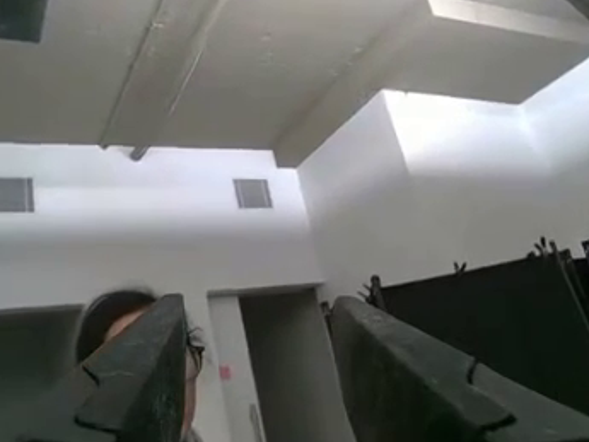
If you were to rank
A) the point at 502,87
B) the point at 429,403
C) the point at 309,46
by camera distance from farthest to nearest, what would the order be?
the point at 502,87, the point at 309,46, the point at 429,403

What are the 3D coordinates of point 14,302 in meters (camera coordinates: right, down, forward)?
(-1.574, 0.463, 2.917)

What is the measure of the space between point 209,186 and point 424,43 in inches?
63.60

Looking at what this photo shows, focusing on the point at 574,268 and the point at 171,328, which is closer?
the point at 171,328

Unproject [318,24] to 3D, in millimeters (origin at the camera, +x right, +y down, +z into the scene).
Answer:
(116, -1033, 2947)

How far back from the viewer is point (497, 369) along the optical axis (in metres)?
2.454

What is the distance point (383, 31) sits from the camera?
3.133 metres

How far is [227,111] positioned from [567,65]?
207.2 cm

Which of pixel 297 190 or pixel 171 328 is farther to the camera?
pixel 297 190

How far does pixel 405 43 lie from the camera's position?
3.062 metres

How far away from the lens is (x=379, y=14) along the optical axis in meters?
3.004

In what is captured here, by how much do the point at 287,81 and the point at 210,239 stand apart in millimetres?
1127

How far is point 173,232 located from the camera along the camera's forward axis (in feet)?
11.583

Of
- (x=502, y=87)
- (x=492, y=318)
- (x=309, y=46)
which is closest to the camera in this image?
(x=492, y=318)

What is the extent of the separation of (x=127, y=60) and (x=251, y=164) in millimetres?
1393

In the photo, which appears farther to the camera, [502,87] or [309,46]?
[502,87]

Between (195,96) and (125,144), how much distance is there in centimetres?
64.5

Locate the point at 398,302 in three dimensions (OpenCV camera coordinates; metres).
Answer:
(0.444, 0.358, 2.507)

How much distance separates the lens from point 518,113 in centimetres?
384.2

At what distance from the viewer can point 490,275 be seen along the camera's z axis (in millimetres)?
2586

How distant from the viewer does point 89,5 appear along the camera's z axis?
7.890 feet

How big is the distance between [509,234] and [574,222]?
0.338 meters

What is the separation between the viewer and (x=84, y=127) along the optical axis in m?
3.260
